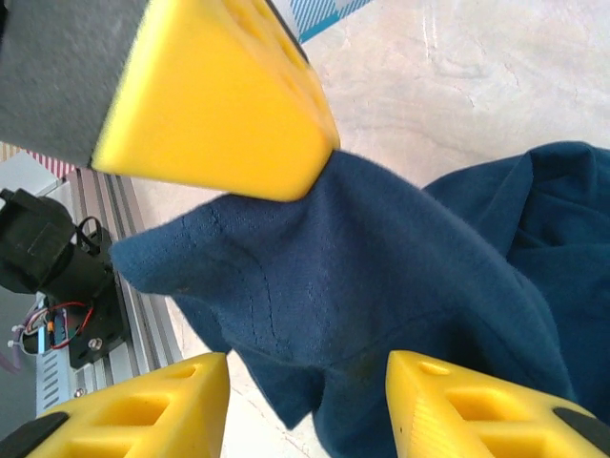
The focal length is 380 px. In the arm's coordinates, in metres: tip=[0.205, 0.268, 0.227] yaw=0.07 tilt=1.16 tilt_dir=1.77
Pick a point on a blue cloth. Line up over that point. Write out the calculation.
Blue cloth: at (320, 324)
Where the gripper would land: (306, 371)
Offset right in the image ≈ 0.008 m
Offset up in the image ≈ 0.005 m
Image right, in the arm's axes = (cos(yaw), sin(yaw)) = (cos(0.07), sin(0.07)) = (0.998, 0.070)
Image up, in the arm's axes = (-sin(yaw), cos(yaw)) = (-0.070, 0.998)
Move = offset right × image right + offset up × image up = 0.008 × (0.998, 0.070) + 0.005 × (-0.070, 0.998) = (0.008, 0.006) m
Goal = tip + move = (0.205, 0.268) + (0.008, 0.006) = (0.213, 0.274) m
Distance to move = √(0.008² + 0.006²) = 0.010 m
Lined up already (within 0.02 m)? 0.010 < 0.02, so yes
